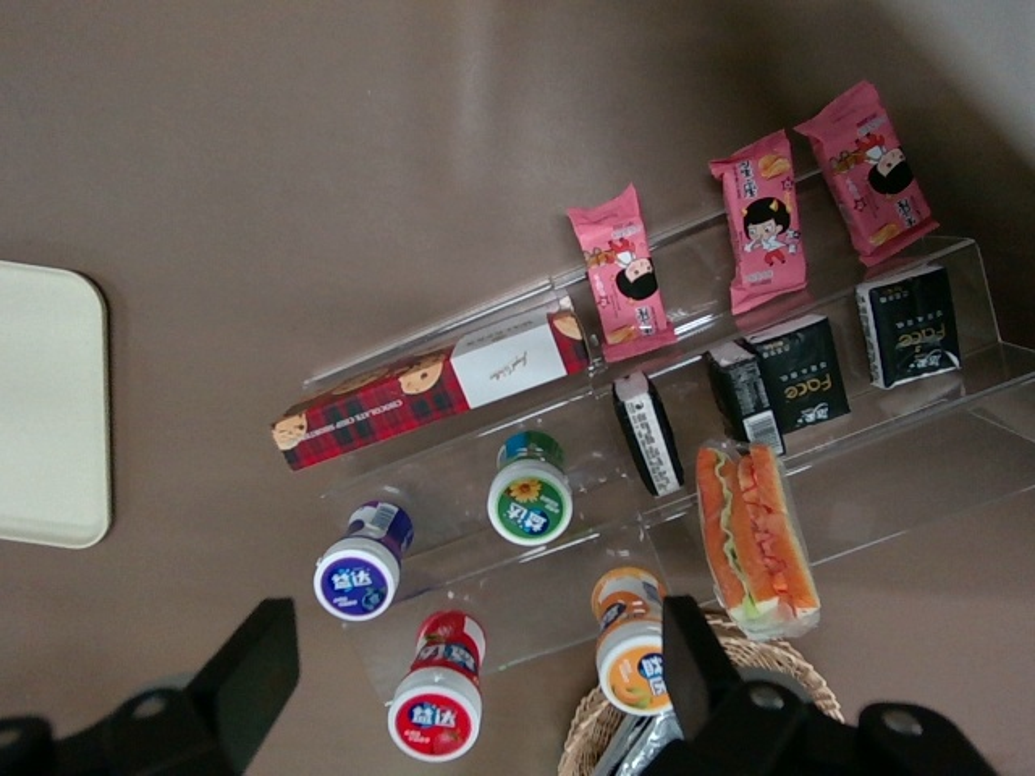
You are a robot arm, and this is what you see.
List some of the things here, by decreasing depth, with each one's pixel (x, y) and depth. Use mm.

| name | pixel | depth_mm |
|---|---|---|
| white plastic tray | [55, 484] | 589 |
| wicker basket | [595, 720] | 584 |
| clear acrylic display stand | [904, 458] | 495 |
| pink snack packet | [612, 235] | 460 |
| pink snack packet | [760, 202] | 452 |
| pink snack packet | [861, 157] | 443 |
| red plaid cookie box | [495, 362] | 438 |
| black small box | [801, 375] | 427 |
| black small box | [908, 320] | 416 |
| black small box | [739, 392] | 406 |
| packaged sandwich | [754, 547] | 341 |

